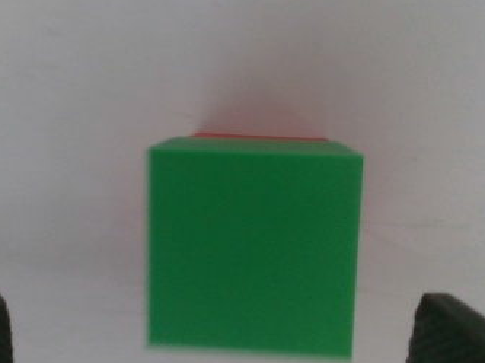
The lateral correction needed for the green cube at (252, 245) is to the right.
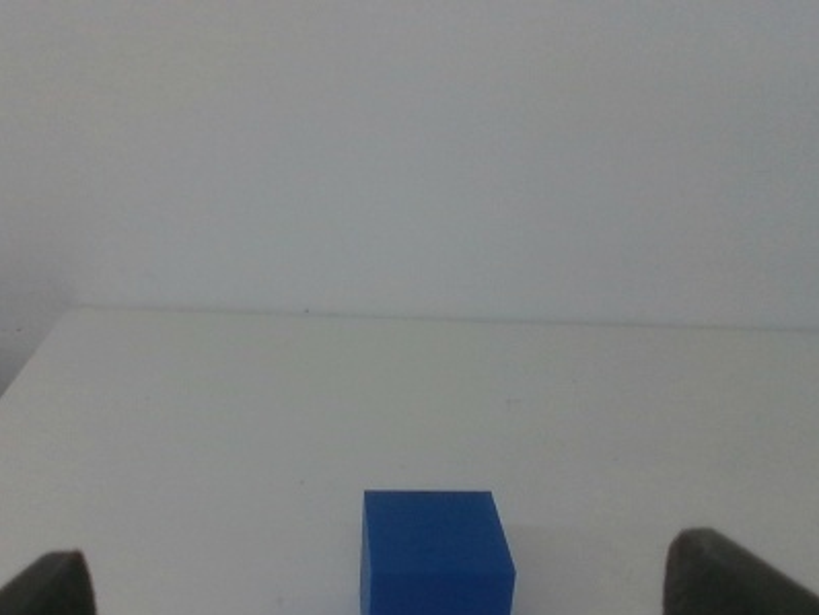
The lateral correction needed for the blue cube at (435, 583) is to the right.
